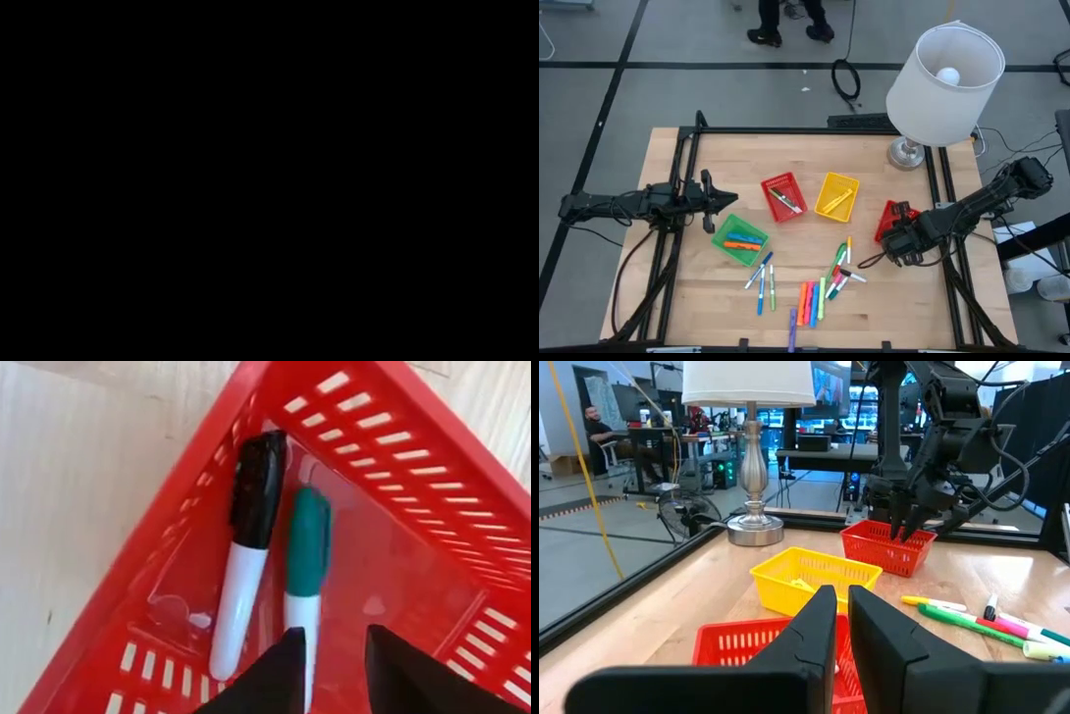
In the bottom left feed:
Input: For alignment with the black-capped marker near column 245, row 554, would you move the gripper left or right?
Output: Left
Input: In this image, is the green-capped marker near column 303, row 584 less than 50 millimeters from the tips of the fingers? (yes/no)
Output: Yes
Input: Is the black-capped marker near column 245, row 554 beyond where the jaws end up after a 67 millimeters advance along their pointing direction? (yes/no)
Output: No
